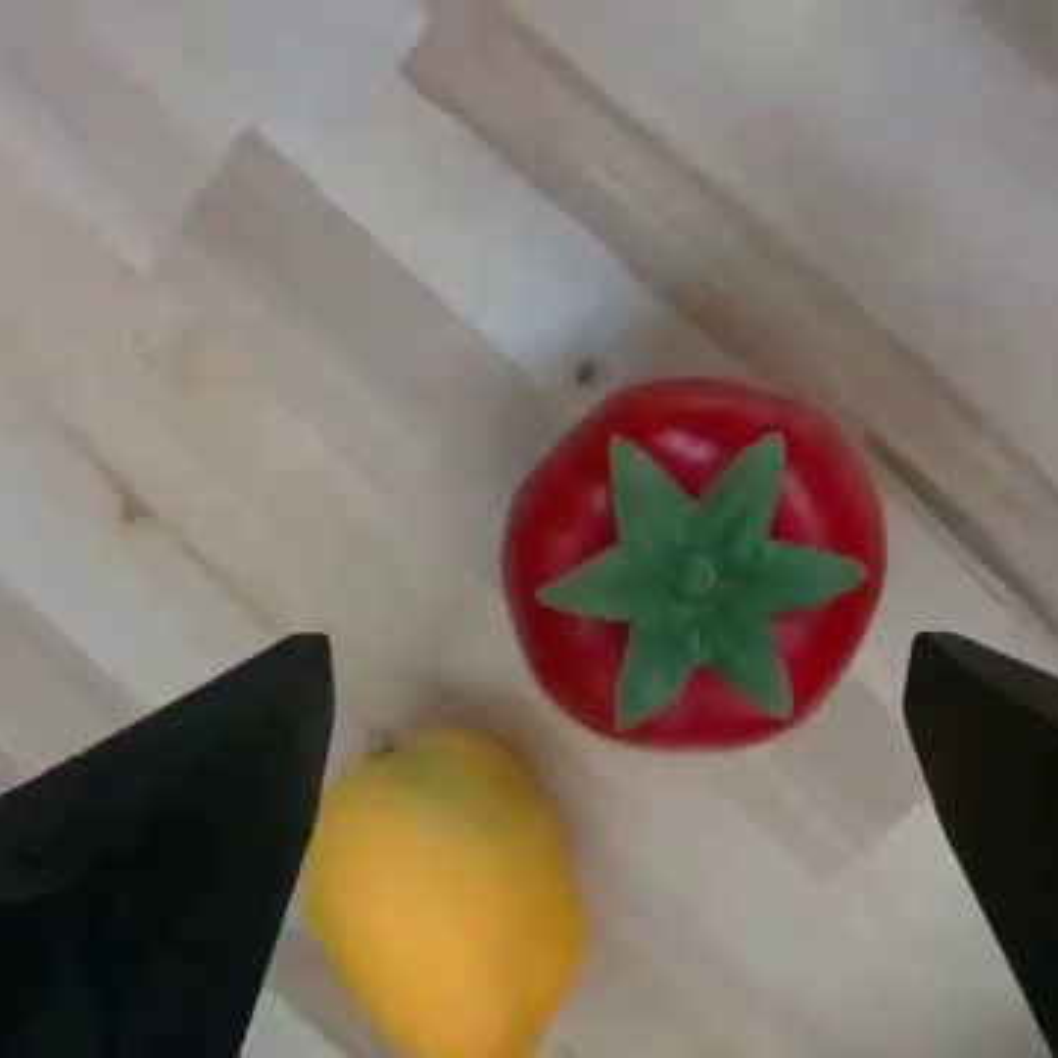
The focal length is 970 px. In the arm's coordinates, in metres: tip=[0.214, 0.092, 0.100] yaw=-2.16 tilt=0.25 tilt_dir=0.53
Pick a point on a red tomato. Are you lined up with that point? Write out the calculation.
Red tomato: pixel (697, 559)
Going straight down, the gripper lands at: (691, 566)
Error right in the image ≈ 0.001 m
Error up in the image ≈ 0.002 m
Image right, in the arm's axes = (cos(yaw), sin(yaw)) = (cos(-2.16), sin(-2.16)) = (-0.556, -0.831)
Image up, in the arm's axes = (-sin(yaw), cos(yaw)) = (0.831, -0.556)
Move = error right × image right + error up × image up = 0.001 × (-0.556, -0.831) + 0.002 × (0.831, -0.556) = (0.001, -0.002) m
Goal = tip + move = (0.214, 0.092) + (0.001, -0.002) = (0.215, 0.090) m
Distance to move = √(0.001² + (-0.002)²) = 0.002 m
Lined up (within 0.02 m)? 0.002 < 0.02, so yes
